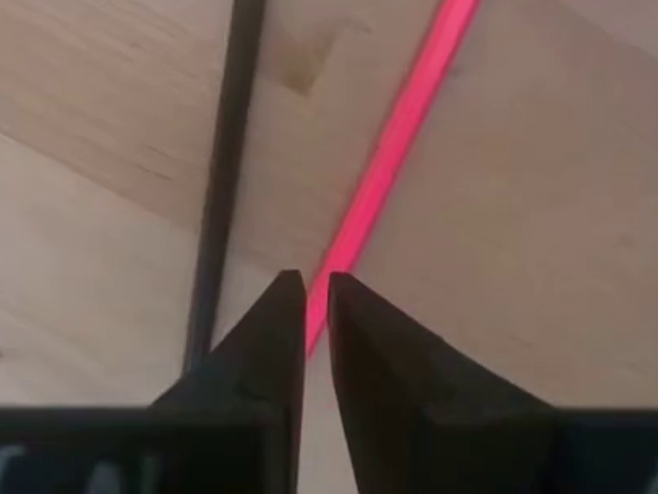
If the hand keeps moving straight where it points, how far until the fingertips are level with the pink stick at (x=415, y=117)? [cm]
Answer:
3.2 centimetres
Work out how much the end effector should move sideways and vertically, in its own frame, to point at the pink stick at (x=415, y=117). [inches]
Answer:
0.9 inches right; 1.2 inches up
